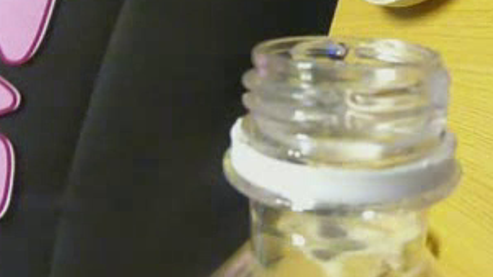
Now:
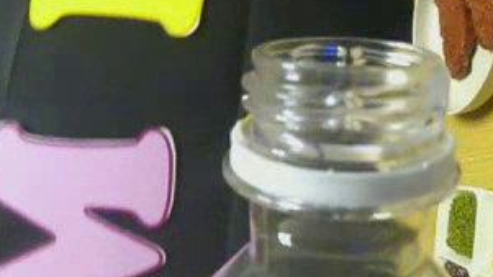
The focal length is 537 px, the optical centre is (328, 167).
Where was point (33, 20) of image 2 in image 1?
out of view
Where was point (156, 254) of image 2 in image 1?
[10, 95]
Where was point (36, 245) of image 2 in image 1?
out of view
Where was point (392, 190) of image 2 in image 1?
moved
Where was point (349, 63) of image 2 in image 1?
moved
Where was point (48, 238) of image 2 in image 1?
out of view
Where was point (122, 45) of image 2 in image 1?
out of view
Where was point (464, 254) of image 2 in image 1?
hidden
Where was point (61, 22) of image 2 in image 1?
out of view
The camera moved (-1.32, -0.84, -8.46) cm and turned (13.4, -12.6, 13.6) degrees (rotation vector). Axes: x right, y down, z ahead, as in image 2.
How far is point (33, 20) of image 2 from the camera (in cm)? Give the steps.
Match in image 1: out of view, so can't triangulate
Depth by eye ~ 74.6 cm
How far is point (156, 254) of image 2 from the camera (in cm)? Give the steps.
Match in image 1: (10, 95)
Lens distortion: too large to triangulate
Depth by eye ~ 70.2 cm
